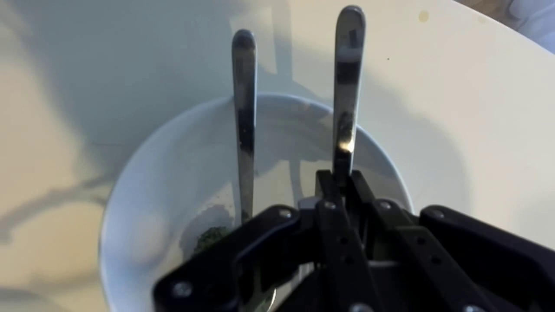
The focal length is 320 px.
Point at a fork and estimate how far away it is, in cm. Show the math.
Position in the image: (347, 91)
Edge pixels: (334, 94), (358, 96)
Size in pixels = sqrt((358 - 334)**2 + (96 - 94)**2) = 24 px
Physical size ~ 1.2 cm
Depth = focal length * physical size / size in pixels = 320 * 1.2 / 24 = 16.0 cm
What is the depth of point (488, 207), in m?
0.25
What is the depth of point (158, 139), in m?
0.19
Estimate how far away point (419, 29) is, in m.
0.24
